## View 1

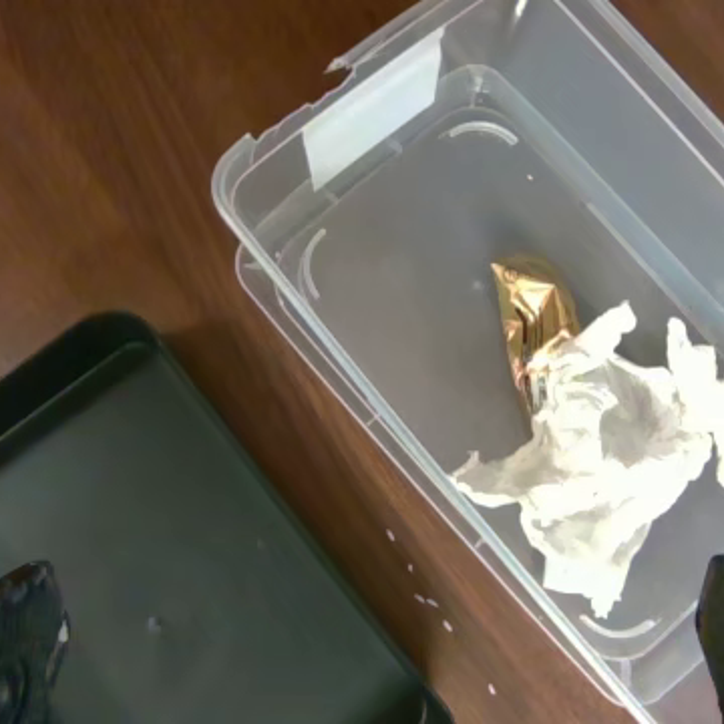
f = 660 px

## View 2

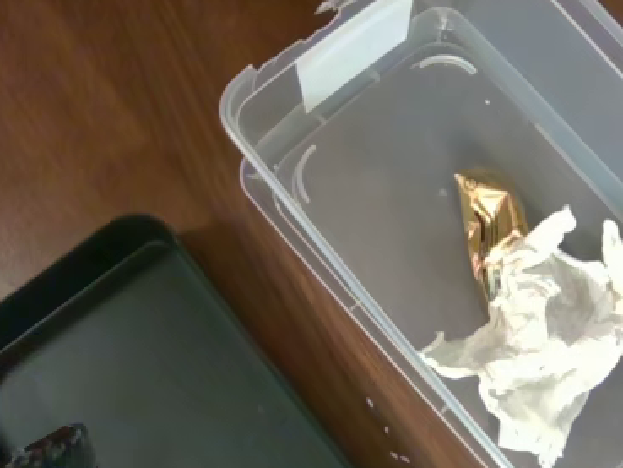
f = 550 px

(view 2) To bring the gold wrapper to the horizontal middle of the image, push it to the left.
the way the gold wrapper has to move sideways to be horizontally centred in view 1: left.
